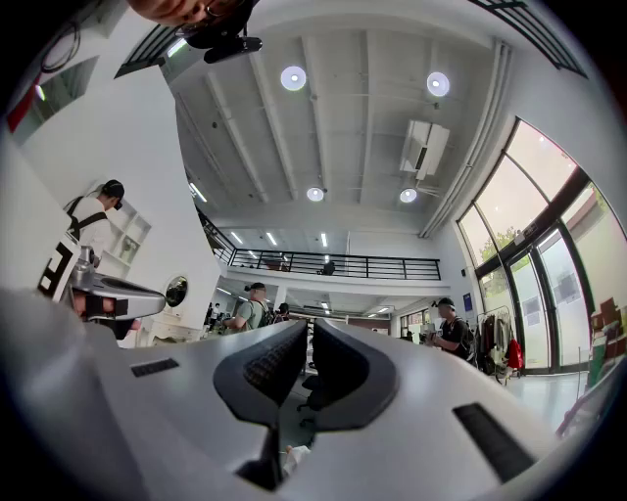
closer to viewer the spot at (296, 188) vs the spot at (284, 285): The spot at (284, 285).
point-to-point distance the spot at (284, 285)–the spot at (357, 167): 4.87 m.
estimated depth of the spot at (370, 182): 5.15 m.
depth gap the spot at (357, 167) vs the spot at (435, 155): 1.91 m.
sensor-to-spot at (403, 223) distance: 5.49 m.
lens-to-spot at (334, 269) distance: 5.48 m.
